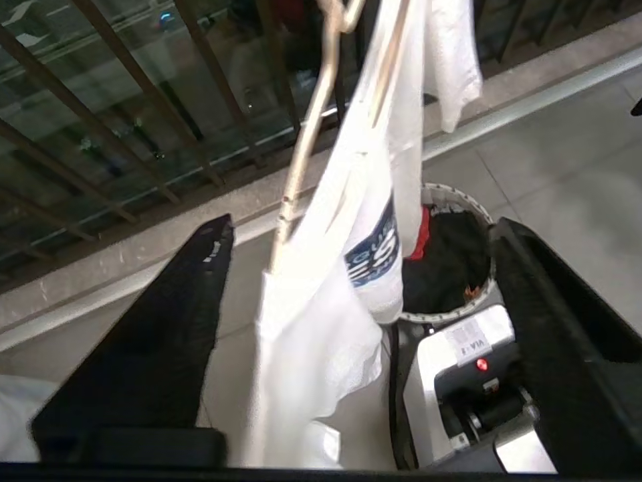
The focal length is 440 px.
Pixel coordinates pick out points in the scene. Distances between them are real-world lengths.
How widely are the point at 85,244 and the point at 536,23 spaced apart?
146.9 cm

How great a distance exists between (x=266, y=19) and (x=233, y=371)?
1.03 meters

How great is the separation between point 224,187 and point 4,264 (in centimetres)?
67.8

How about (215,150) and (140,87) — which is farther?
(215,150)

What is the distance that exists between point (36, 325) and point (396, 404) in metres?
1.21

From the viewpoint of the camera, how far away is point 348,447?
1298 millimetres

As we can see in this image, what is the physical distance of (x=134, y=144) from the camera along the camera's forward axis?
1037 millimetres

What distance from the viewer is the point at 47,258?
1280 millimetres

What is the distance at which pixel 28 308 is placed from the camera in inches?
51.79

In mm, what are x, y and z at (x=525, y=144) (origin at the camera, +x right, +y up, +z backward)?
(725, 340, -1535)

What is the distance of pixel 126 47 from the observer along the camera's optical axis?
2.584 feet

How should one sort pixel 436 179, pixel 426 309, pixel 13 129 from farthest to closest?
pixel 436 179
pixel 426 309
pixel 13 129

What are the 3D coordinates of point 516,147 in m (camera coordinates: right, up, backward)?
(0.692, 0.330, -1.536)

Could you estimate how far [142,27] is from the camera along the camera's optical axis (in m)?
0.77

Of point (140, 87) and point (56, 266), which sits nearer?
point (140, 87)

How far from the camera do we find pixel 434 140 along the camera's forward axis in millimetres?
1383

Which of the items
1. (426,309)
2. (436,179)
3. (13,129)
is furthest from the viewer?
(436,179)

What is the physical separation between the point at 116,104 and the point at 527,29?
3.723ft

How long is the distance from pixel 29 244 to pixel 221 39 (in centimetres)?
81.8

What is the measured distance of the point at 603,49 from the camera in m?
1.35

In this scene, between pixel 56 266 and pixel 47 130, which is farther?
pixel 56 266

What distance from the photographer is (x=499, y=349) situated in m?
1.14

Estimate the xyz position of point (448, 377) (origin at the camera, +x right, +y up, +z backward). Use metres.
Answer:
(0.334, -0.360, -1.136)
